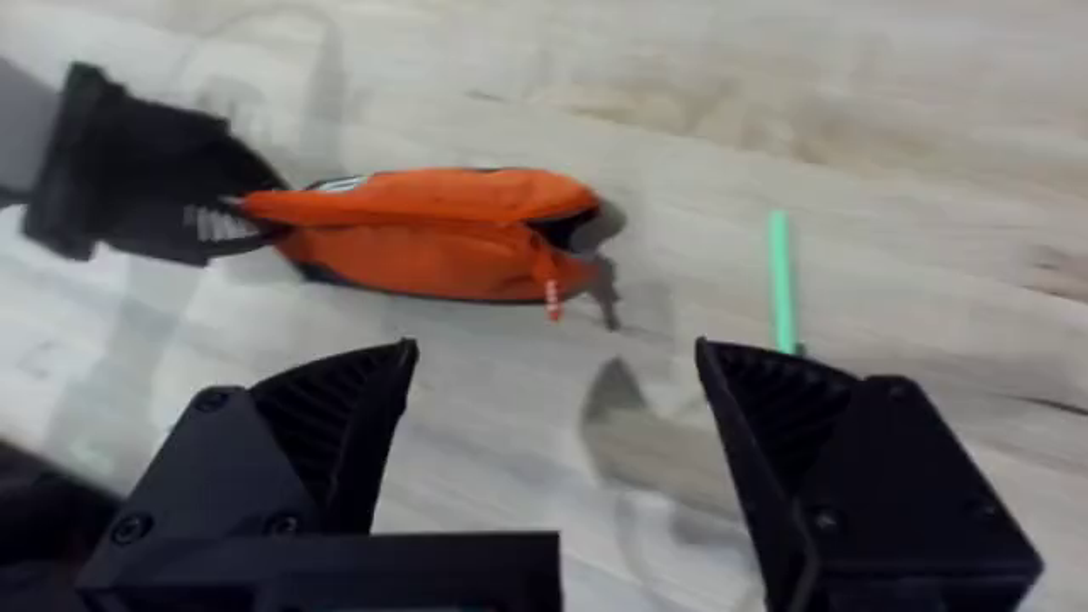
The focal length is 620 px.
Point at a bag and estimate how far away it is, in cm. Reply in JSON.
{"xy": [444, 232], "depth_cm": 34.9}
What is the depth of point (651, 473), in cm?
38.9
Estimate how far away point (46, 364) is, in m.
0.53
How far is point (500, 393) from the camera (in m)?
0.42
